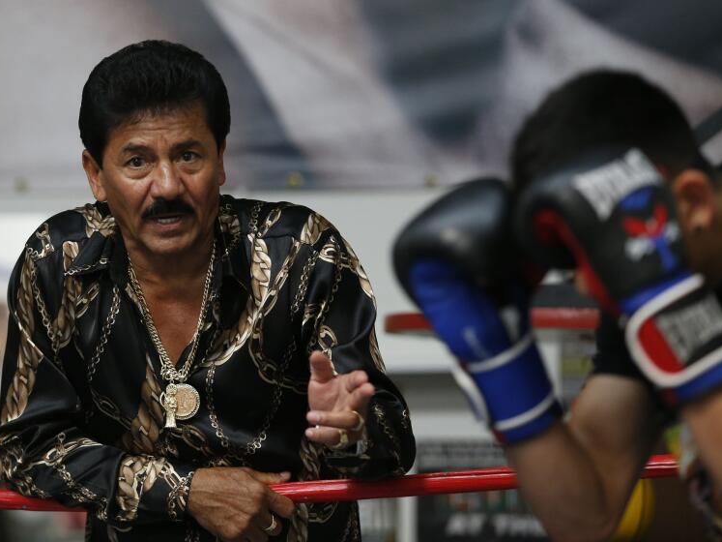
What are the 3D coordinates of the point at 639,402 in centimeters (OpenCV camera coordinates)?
(39, 18, 339)

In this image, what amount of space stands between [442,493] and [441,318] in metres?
1.15

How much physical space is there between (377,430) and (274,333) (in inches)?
15.1

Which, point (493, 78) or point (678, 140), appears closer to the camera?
point (678, 140)

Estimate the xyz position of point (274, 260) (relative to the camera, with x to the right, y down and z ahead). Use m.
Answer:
(-0.15, -0.02, 4.28)

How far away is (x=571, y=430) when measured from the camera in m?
3.42

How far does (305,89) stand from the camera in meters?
7.69

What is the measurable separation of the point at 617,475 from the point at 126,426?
3.87ft

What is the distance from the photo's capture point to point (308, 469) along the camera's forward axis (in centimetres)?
431

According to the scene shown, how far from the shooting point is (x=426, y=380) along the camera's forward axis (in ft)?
24.9

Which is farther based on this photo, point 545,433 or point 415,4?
point 415,4

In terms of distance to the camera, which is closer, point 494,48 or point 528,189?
point 528,189

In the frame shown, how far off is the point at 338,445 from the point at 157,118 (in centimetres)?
71

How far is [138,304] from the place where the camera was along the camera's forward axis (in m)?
4.27

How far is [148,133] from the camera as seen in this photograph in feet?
13.6

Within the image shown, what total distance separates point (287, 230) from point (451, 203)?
130cm

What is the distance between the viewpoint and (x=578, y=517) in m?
3.25

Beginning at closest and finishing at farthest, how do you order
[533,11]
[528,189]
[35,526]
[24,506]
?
[528,189] < [24,506] < [533,11] < [35,526]

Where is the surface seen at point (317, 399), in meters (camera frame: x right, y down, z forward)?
(-0.07, 0.20, 3.73)

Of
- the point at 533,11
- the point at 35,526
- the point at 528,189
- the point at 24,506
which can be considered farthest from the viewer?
the point at 35,526

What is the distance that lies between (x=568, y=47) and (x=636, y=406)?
4133mm

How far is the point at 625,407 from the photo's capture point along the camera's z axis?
3394 millimetres

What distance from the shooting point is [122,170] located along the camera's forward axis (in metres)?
4.18
